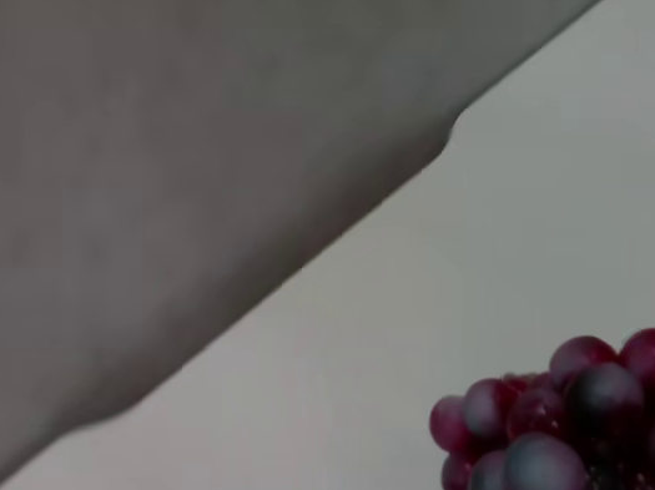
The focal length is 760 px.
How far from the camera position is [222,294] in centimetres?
54.9

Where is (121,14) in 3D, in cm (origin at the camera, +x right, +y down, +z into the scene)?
(-11.6, -13.0, 42.8)

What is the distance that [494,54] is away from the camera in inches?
24.94

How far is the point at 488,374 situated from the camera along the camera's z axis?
1.436 ft

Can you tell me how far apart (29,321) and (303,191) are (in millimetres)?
212

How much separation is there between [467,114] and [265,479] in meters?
0.341

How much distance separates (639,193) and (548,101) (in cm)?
12.9

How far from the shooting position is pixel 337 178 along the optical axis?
0.579 m

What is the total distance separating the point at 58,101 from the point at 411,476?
28.3 cm

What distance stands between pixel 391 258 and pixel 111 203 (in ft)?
0.622

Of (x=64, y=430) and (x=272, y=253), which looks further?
(x=272, y=253)

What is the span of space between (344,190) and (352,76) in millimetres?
88

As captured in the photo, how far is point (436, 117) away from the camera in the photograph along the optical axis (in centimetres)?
62.0

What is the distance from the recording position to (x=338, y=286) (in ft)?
1.699

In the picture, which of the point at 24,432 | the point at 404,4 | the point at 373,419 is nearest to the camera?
the point at 373,419

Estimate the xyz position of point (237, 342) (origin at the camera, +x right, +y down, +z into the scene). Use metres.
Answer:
(-0.060, 0.065, 0.505)

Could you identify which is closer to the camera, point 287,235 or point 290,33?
point 290,33

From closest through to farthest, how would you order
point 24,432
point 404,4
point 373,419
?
point 373,419, point 24,432, point 404,4

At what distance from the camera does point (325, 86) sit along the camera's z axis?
1.766 feet

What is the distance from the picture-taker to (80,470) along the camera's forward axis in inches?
18.24

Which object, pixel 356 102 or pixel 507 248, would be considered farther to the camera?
pixel 356 102

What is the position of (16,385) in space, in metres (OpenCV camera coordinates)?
(-0.198, 0.090, 0.478)

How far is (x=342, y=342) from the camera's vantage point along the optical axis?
0.482 m
